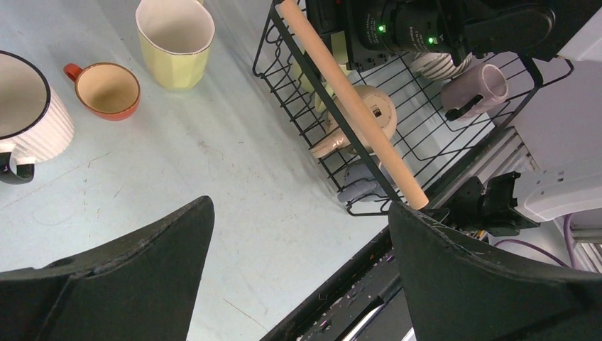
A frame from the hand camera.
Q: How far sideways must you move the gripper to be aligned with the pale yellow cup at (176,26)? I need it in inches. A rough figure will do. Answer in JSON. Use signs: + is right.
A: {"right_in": -6}
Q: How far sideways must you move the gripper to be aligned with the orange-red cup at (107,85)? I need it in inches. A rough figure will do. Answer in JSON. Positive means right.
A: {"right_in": -9}
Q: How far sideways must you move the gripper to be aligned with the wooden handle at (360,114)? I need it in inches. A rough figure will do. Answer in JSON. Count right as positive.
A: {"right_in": 2}
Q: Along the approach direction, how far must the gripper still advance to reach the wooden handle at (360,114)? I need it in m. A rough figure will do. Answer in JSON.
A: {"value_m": 0.16}
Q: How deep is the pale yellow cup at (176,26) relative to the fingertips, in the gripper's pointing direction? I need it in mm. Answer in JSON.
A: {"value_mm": 305}
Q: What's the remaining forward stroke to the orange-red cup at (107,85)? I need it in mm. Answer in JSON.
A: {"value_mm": 243}
